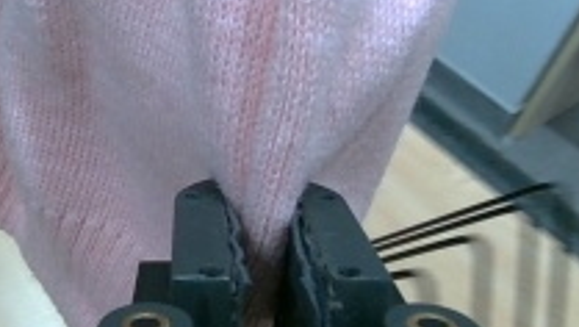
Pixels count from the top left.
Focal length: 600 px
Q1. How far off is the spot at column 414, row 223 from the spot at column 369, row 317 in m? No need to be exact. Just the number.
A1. 0.42

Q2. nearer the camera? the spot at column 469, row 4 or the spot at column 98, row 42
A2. spot at column 98, row 42

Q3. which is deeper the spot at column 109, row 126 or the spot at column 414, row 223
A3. spot at column 414, row 223

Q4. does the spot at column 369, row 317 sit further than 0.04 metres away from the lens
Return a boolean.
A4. True

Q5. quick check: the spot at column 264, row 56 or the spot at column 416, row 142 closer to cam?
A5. spot at column 264, row 56

